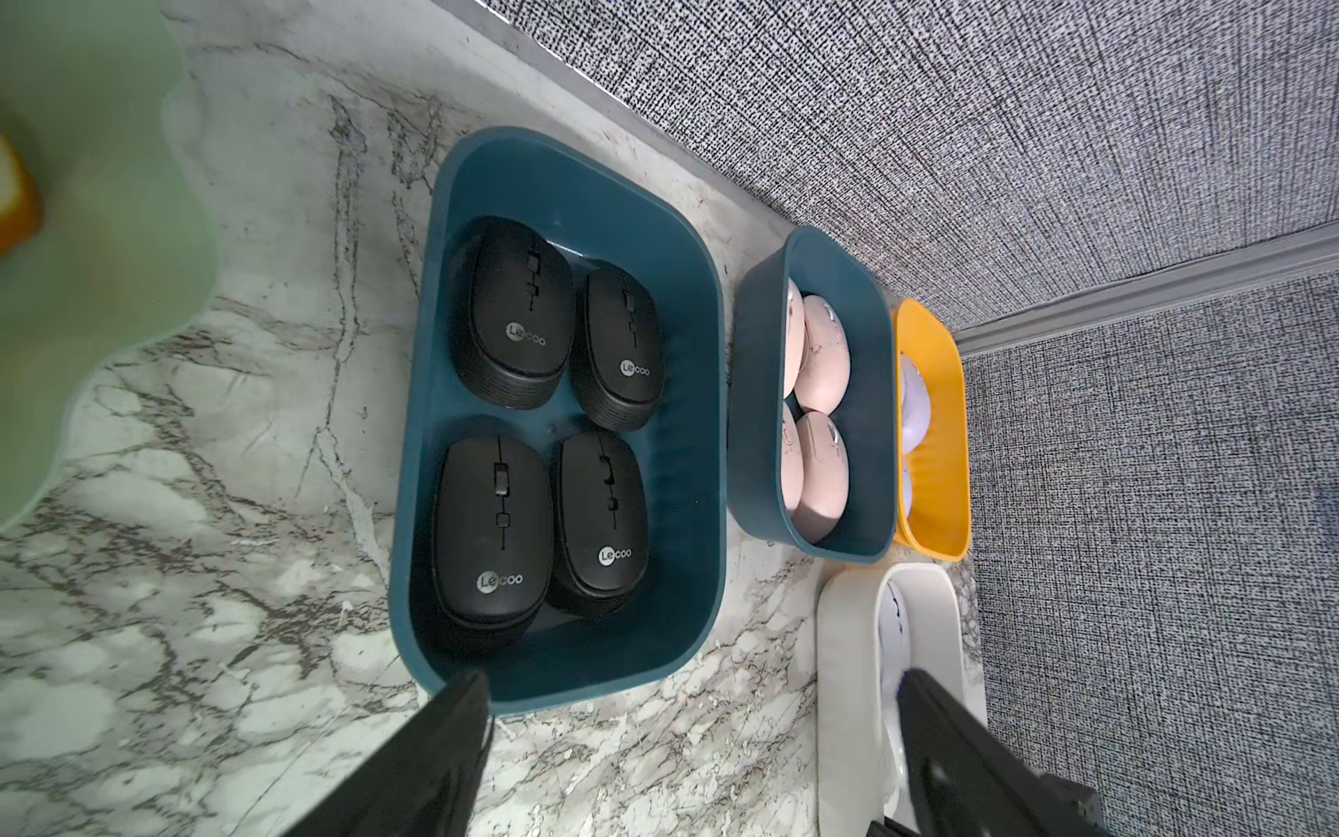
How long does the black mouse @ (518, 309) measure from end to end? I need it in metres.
The physical length of the black mouse @ (518, 309) comes to roughly 0.094 m.
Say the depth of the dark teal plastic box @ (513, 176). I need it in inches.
Relative to the camera, the dark teal plastic box @ (513, 176) sits at a depth of 9.4 in.
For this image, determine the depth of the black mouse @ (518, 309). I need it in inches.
The black mouse @ (518, 309) has a depth from the camera of 9.7 in.
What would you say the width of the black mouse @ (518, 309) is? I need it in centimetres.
The width across the black mouse @ (518, 309) works out to 5.7 cm.
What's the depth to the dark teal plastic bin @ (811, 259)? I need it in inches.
Along the camera's viewing axis, the dark teal plastic bin @ (811, 259) is 15.4 in out.
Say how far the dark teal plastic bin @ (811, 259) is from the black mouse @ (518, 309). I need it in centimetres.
From the dark teal plastic bin @ (811, 259) to the black mouse @ (518, 309) it is 25.3 cm.
